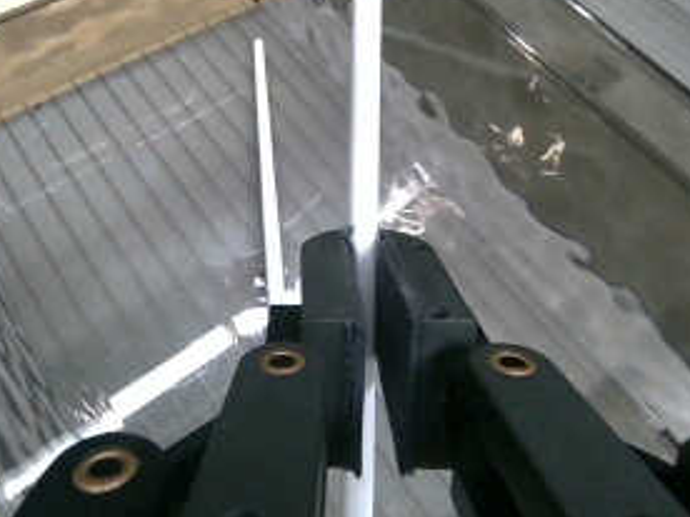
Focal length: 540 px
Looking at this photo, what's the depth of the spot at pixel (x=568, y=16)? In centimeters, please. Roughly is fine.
15 centimeters
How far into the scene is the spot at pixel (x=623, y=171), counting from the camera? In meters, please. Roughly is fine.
0.14 meters
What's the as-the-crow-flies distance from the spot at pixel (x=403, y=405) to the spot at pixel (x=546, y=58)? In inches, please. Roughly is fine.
4 inches
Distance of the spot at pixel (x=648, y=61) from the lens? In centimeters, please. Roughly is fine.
14 centimeters
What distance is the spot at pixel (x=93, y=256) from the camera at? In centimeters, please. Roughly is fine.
19 centimeters
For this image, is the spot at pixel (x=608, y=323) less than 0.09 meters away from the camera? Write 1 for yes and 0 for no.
0
